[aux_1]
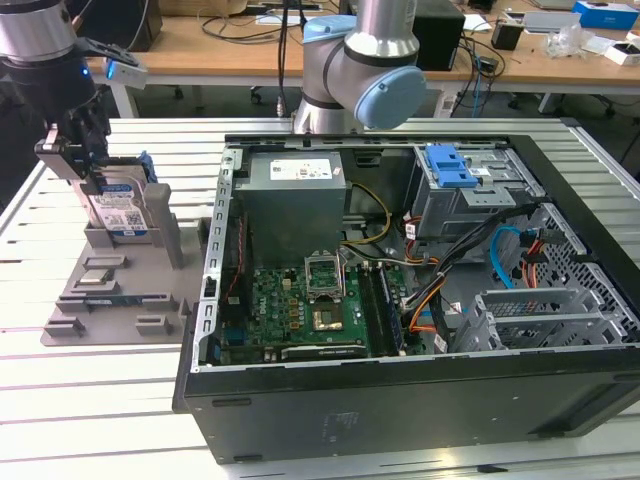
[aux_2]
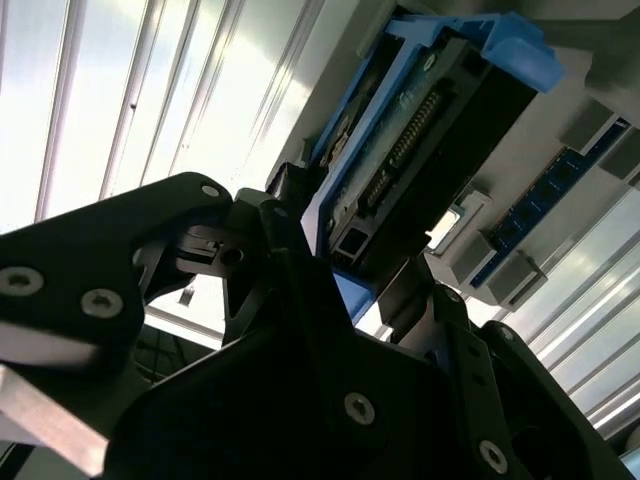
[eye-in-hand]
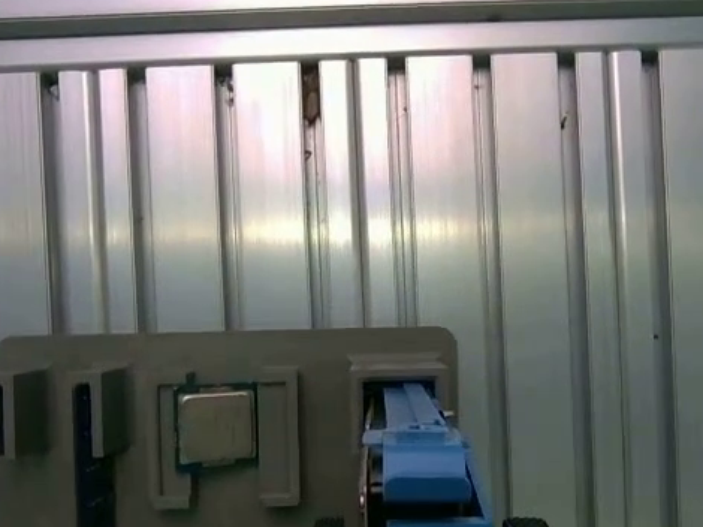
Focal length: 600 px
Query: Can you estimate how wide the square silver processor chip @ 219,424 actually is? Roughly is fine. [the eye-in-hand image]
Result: 3 cm
